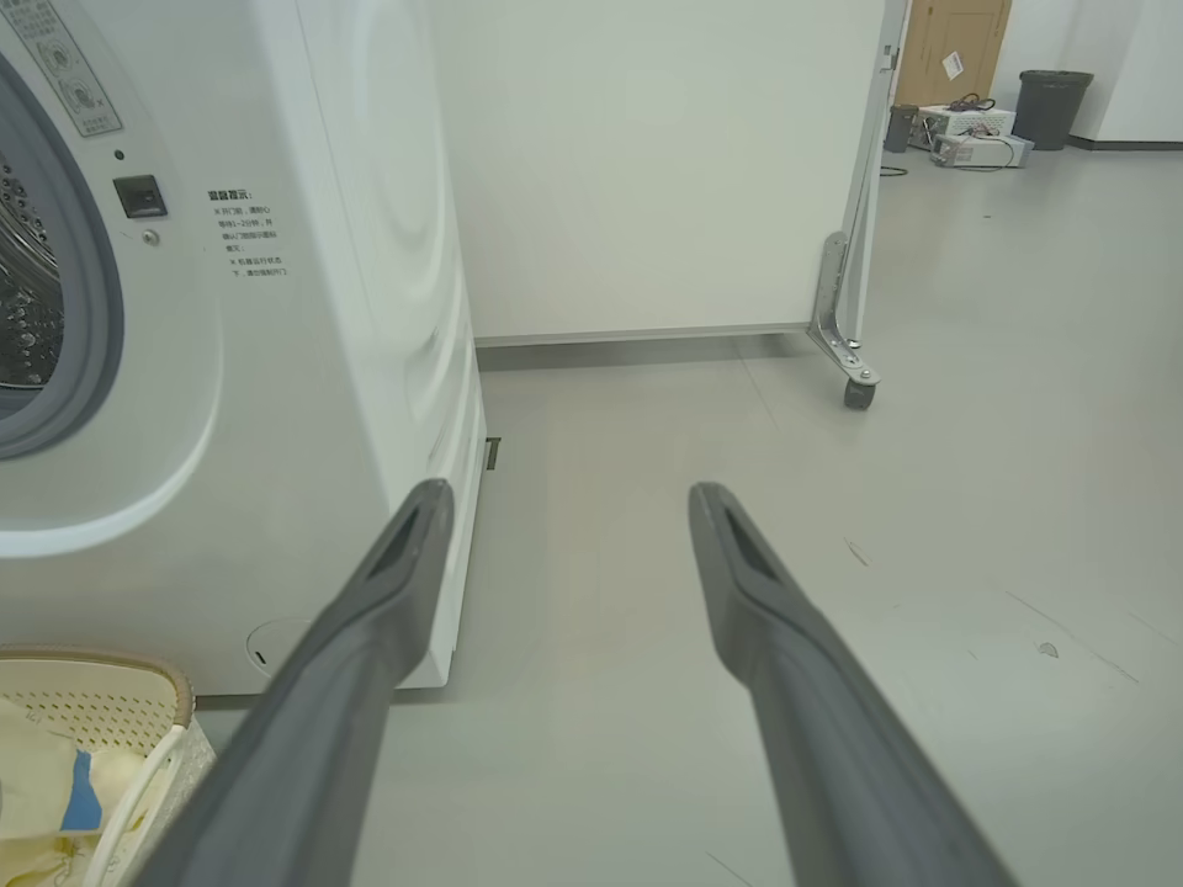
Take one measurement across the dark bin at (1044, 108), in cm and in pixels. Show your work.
Real size ≈ 24.6 cm
Edges: (1015, 105), (1077, 113)
Size in the image = √((1077 − 1015)² + (113 − 105)²) = 63 px
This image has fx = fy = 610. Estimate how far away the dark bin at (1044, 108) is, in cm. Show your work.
Distance from the camera = focal length × real size / size in the image = 610 × 24.6 / 63 = 238.2 cm
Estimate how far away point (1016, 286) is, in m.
1.287
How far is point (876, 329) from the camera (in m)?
1.152
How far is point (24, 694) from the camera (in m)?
0.475
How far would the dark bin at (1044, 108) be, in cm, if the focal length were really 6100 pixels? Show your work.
Distance from the camera = focal length × real size / size in the image = 6100 × 24.6 / 63 = 2381.9 cm
